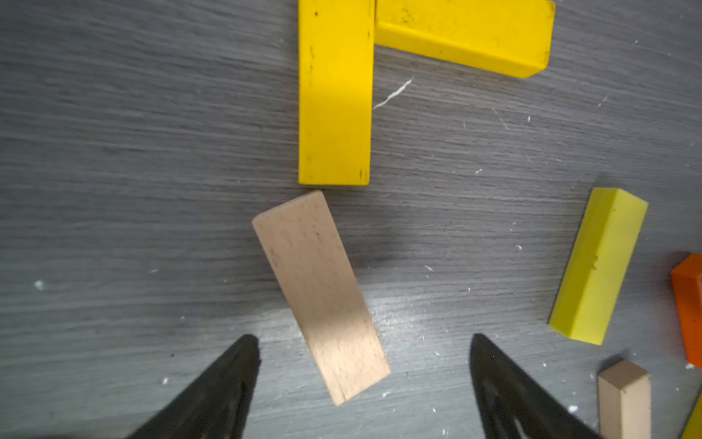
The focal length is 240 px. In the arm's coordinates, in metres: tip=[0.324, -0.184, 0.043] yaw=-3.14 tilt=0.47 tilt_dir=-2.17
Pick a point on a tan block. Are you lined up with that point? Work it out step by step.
Tan block: pixel (319, 292)
Where the gripper would land: (353, 341)
Gap right in the image ≈ -0.014 m
Gap up in the image ≈ 0.021 m
Image right, in the arm's axes = (cos(yaw), sin(yaw)) = (cos(-3.14), sin(-3.14)) = (-1.000, -0.002)
Image up, in the arm's axes = (-sin(yaw), cos(yaw)) = (0.002, -1.000)
Move = gap right × image right + gap up × image up = -0.014 × (-1.000, -0.002) + 0.021 × (0.002, -1.000) = (0.014, -0.021) m
Goal = tip + move = (0.324, -0.184) + (0.014, -0.021) = (0.338, -0.205) m
Distance to move = √(0.014² + (-0.021)²) = 0.025 m
Lined up (within 0.02 m)? 0.025 ≥ 0.02, so no
